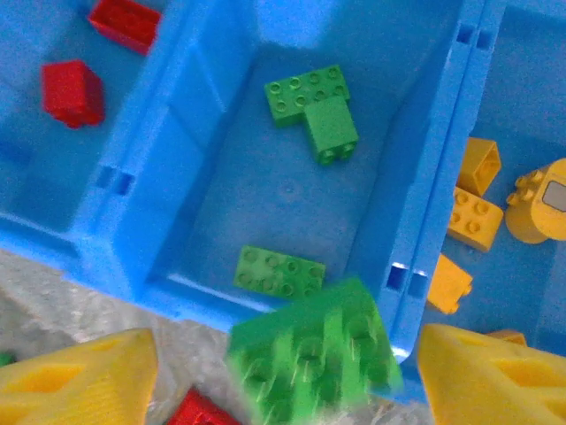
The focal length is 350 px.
1. How far must you still advance to be level with the green brick seen at (x=266, y=272)? In metres, please.
Approximately 0.141 meters
2. How far off are the gripper fingertips from the blue bin seen at (x=514, y=88)? In metres, please.
Approximately 0.240 meters
3. gripper to the green brick seen at (x=266, y=272): go left or go right?
Left
